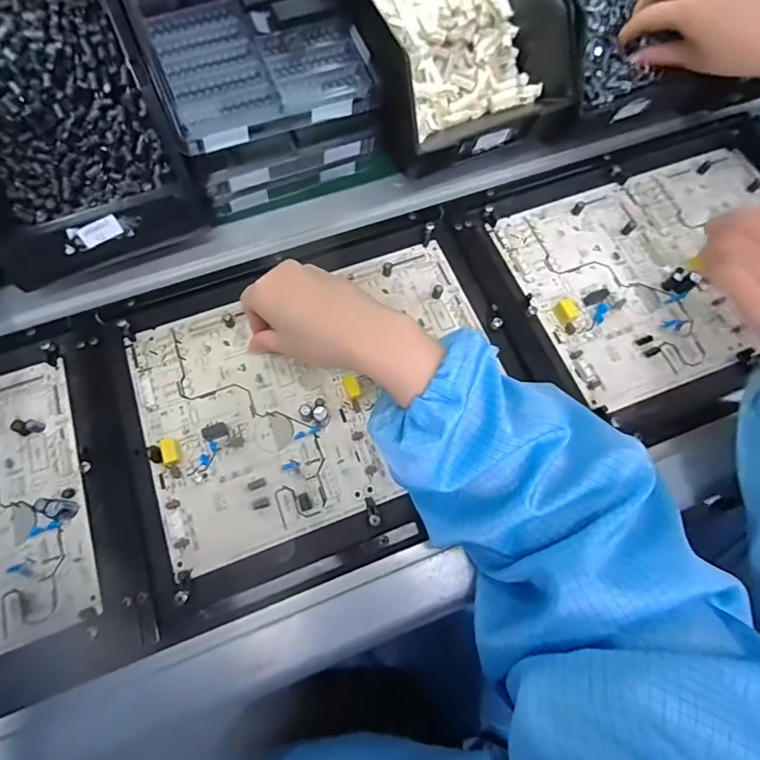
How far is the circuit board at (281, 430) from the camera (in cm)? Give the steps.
Endpoints: (142, 431), (479, 325)
Physical span: about 28.6 cm
Apparent span = sqrt((479 - 142)^2 + (431 - 325)^2) = 353 px
Focal length: about 470 px
Depth = focal length * physical span / apparent span = 470 * 28.6 / 353 = 38.1 cm
